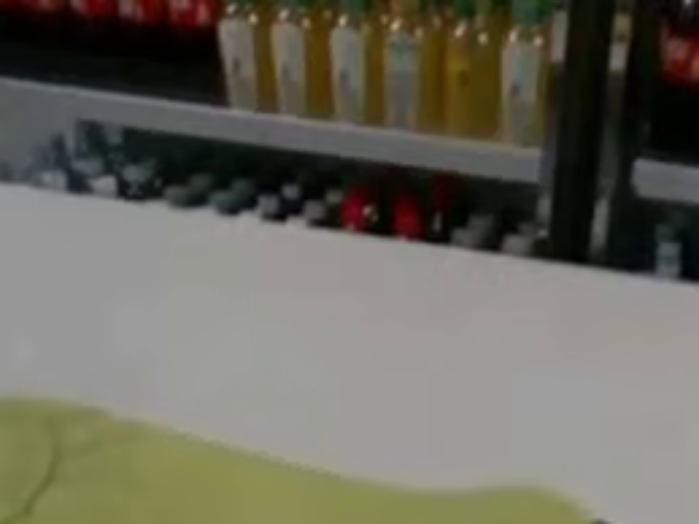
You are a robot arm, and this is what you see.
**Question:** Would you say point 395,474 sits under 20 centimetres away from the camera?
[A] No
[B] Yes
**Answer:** A

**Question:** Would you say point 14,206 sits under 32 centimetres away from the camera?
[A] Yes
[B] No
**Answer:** B

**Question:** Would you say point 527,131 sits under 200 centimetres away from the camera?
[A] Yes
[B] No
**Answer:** A

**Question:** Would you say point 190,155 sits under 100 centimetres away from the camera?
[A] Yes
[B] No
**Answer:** B

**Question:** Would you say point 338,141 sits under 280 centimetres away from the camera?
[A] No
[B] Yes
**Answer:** B

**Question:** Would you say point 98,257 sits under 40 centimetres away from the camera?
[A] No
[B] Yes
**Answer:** A

